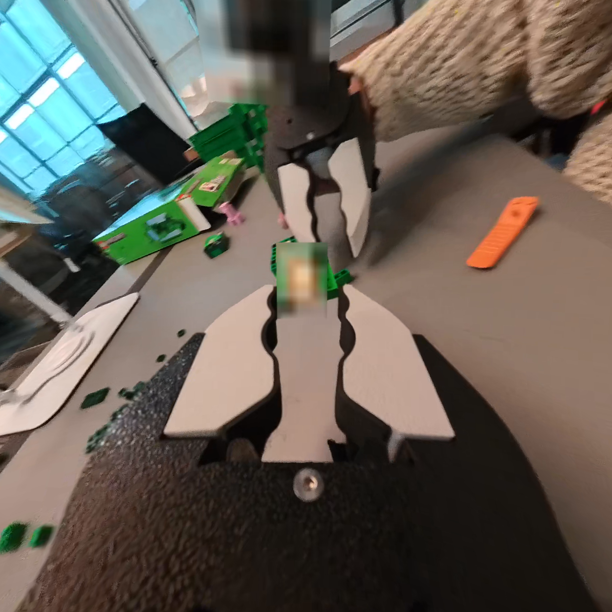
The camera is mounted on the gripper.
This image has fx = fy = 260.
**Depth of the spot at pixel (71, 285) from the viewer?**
Roughly 255.2 centimeters from the viewpoint.

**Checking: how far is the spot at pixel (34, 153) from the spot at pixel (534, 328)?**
665.2 centimeters

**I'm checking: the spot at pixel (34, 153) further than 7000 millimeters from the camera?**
No

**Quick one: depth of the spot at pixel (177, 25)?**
Looks like 312.3 centimeters.

